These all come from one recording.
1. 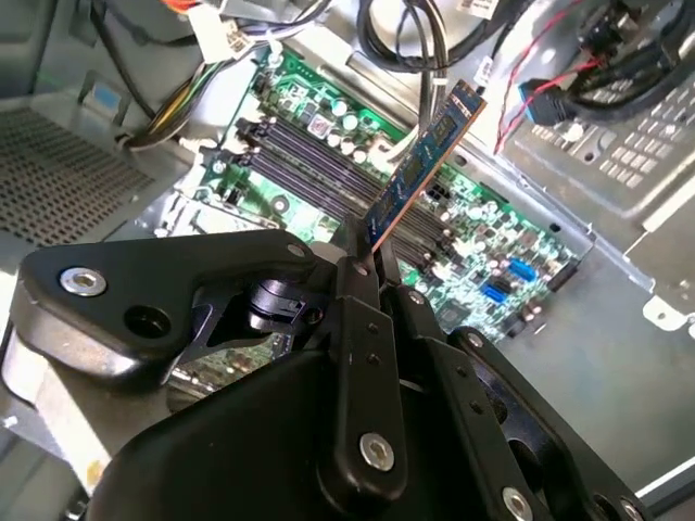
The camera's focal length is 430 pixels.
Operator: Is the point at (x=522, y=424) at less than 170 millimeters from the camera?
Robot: Yes.
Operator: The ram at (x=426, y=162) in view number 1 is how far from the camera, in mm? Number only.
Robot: 137
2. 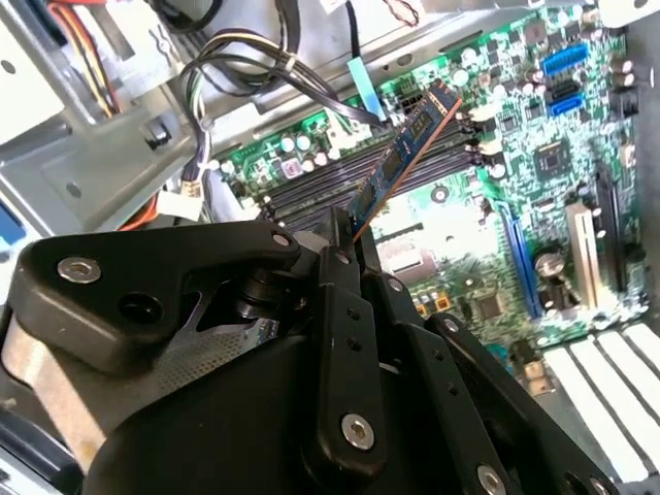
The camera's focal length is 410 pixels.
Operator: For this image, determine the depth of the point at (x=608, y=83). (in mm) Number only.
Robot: 235
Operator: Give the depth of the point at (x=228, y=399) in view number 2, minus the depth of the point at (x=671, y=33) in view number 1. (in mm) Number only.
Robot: -88
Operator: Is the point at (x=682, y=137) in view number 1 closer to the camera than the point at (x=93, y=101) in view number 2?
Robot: Yes.
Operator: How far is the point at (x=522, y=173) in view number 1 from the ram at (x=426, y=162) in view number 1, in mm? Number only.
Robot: 123
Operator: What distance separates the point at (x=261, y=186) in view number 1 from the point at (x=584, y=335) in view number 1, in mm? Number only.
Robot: 223
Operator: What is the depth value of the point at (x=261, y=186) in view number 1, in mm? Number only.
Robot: 273
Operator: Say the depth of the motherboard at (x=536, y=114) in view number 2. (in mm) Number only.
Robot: 243
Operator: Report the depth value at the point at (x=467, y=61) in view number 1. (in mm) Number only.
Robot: 240
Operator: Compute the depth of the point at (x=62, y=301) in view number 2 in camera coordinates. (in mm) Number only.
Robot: 61
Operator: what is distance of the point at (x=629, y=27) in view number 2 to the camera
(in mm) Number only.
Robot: 217
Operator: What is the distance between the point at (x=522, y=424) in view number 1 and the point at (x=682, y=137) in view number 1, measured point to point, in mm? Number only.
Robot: 121
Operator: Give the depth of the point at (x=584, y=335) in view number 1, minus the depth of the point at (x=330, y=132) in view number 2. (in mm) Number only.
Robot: 37
